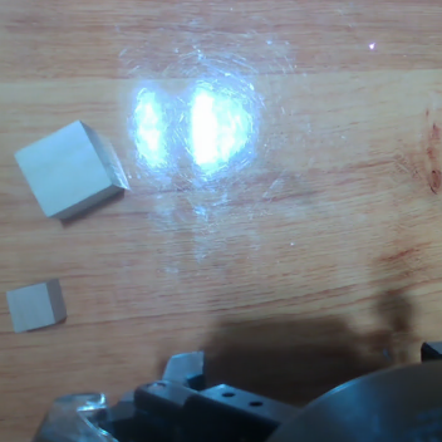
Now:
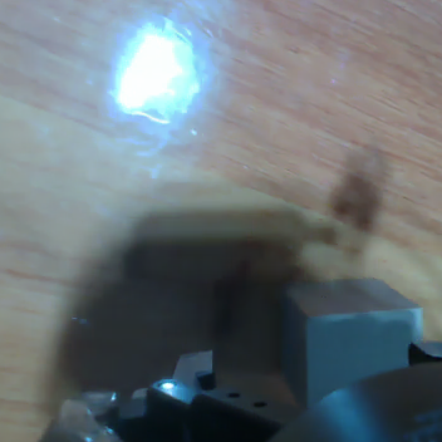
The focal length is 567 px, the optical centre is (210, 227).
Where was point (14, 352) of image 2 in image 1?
[290, 258]
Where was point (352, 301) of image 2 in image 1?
out of view
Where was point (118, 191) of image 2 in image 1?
[320, 111]
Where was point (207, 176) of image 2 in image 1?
[380, 74]
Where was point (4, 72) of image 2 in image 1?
[212, 61]
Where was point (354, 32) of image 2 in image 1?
out of view
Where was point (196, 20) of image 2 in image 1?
out of view
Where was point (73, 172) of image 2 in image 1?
[283, 111]
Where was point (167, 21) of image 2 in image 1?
out of view
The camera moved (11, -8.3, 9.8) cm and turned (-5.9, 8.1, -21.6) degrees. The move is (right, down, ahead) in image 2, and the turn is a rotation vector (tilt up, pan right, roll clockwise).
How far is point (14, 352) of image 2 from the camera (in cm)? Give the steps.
Match in image 1: (290, 258)
Lens distortion: small
Without the rotation = (290, 258) rotated by (5.9, -8.1, 21.6) degrees = (205, 213)
Shift in x = 205 - 14 = 191 px
Pixels from centre = 205 - 210 = -5 px
Depth = (focal length · move right - pixels from centre · move ahead) / shift = (567 · 11 - (-5) · 9.8) / 191 = (6237 - (-49)) / 191 = 6286 / 191 = 32.9 cm
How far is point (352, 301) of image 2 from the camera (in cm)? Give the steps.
Match in image 1: out of view, so can't triangulate
Depth ≈ 30.4 cm
